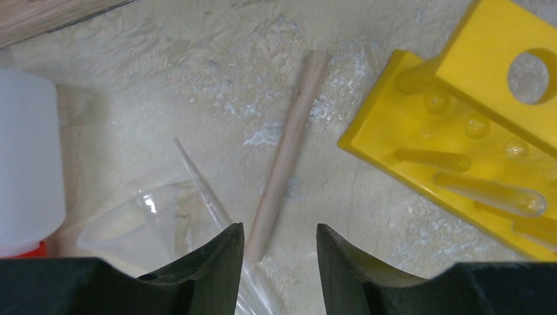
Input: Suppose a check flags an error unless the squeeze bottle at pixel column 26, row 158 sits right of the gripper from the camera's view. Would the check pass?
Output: no
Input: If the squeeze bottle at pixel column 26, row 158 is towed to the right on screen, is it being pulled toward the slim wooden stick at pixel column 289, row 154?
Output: yes
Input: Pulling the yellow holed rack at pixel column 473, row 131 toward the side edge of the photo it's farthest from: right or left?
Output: left
